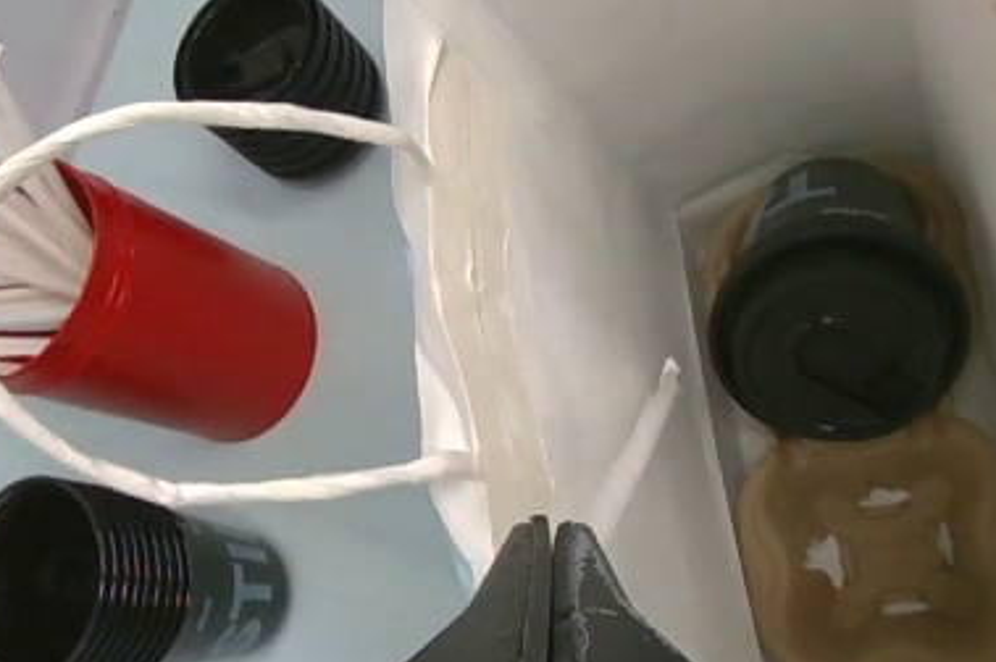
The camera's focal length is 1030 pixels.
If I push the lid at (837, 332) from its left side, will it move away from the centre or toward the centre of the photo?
away from the centre
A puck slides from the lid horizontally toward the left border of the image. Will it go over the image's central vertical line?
yes
